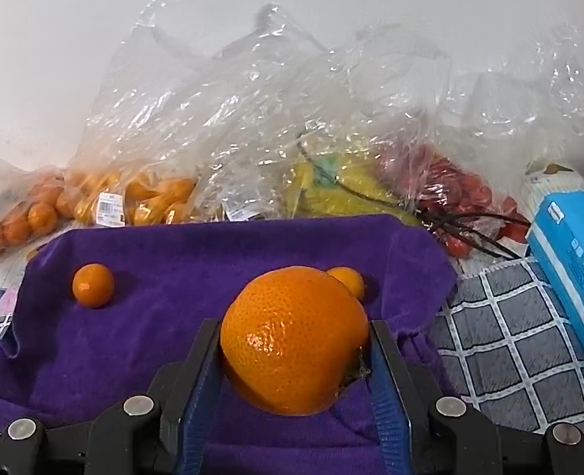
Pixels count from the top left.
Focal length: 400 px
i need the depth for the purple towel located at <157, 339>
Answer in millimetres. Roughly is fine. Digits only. 297
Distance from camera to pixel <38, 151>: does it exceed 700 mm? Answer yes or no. No.
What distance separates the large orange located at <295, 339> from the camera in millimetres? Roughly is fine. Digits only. 98
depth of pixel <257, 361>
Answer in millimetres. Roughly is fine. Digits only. 97
